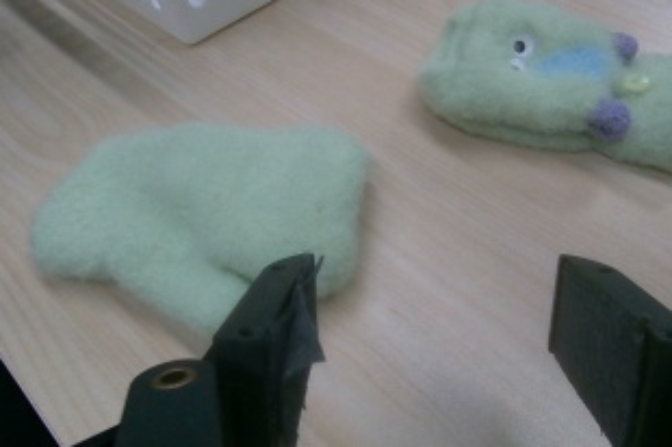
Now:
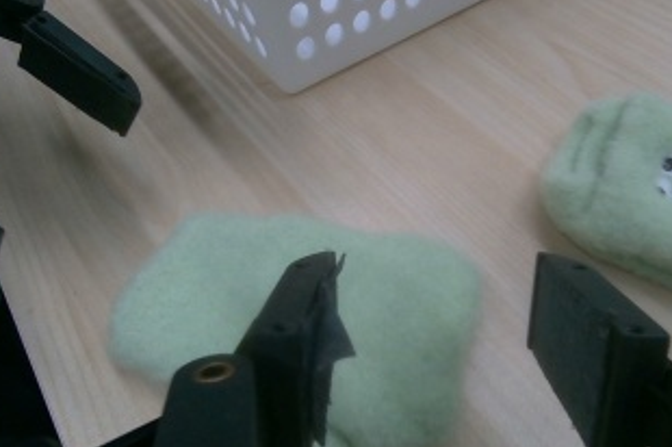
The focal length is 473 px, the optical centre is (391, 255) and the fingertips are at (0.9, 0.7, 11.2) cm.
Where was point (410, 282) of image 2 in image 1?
[302, 157]
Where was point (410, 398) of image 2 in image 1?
[308, 238]
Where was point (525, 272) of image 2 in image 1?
[414, 154]
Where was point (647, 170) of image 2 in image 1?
[499, 50]
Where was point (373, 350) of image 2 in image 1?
[273, 206]
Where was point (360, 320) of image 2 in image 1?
[260, 186]
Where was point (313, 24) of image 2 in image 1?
out of view
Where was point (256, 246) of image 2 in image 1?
[162, 148]
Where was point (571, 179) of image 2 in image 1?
[437, 66]
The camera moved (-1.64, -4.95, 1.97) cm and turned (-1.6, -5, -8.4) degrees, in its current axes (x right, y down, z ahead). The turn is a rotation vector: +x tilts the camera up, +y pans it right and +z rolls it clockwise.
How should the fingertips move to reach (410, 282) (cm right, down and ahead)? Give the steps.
Same point in image 1: (302, 157)
Lens distortion: small
Corrected for the turn = (302, 157) rotated by (1.6, 5, 8.4) degrees = (360, 135)
Shift in y = 135 - 282 = -147 px
Pixels from centre = 135 - 255 = -120 px
Depth = (focal length * move down - pixels from centre * move ahead) / shift = (473 * (-4.95) - (-120) * 1.97) / (-147) = (-2341.35 - (-236.4)) / (-147) = -2104.95 / (-147) = 14.3 cm
Right of the camera = (x - centre x) * depth / focal length = (410 - 391) * 14.3 / 473 = 0.6 cm
Down from the camera = (y - centre y) * depth / focal length = (282 - 255) * 14.3 / 473 = 0.8 cm
Offset = (right, down, depth) - fingertips = (0.6, 0.8, 14.3) - (0.9, 0.7, 11.2) = (-0.3, 0.1, 3.1) cm
If I closed now, would that point be between the fingertips? no
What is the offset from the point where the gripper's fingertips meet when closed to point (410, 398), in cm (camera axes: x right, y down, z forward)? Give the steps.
Same point in image 1: (308, 238)
Lens distortion: small
Corrected for the turn = (308, 238) rotated by (1.6, 5, 8.4) degrees = (354, 216)
Shift in y = 216 - 398 = -182 px
Pixels from centre = 216 - 255 = -39 px
Depth = (focal length * move down - pixels from centre * move ahead) / shift = (473 * (-4.95) - (-39) * 1.97) / (-182) = (-2341.35 - (-76.83)) / (-182) = -2264.52 / (-182) = 12.4 cm
Right of the camera = (x - centre x) * depth / focal length = (410 - 391) * 12.4 / 473 = 0.5 cm
Down from the camera = (y - centre y) * depth / focal length = (398 - 255) * 12.4 / 473 = 3.7 cm
Offset = (right, down, depth) - fingertips = (0.5, 3.7, 12.4) - (0.9, 0.7, 11.2) = (-0.4, 3.0, 1.2) cm
If I closed now, would that point be between the fingertips? no
